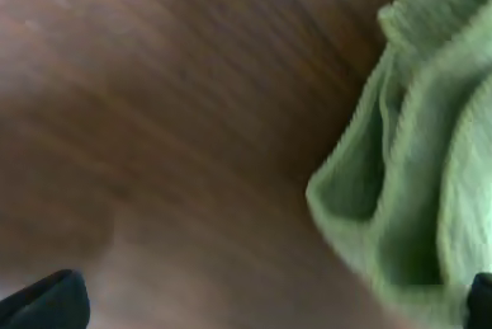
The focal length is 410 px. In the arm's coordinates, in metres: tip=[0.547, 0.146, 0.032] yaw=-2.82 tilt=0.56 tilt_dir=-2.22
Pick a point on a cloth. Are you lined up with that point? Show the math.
Cloth: pixel (472, 136)
Going straight down, the gripper lands at: (213, 240)
Error right in the image ≈ 0.050 m
Error up in the image ≈ 0.036 m
Image right, in the arm's axes = (cos(yaw), sin(yaw)) = (cos(-2.82), sin(-2.82)) = (-0.949, -0.316)
Image up, in the arm's axes = (-sin(yaw), cos(yaw)) = (0.316, -0.949)
Move = error right × image right + error up × image up = 0.050 × (-0.949, -0.316) + 0.036 × (0.316, -0.949) = (-0.036, -0.050) m
New position = tip + move = (0.547, 0.146) + (-0.036, -0.050) = (0.511, 0.096) m
Distance to move = √((-0.036)² + (-0.050)²) = 0.062 m
Lined up (within 0.02 m)? 0.062 ≥ 0.02, so no
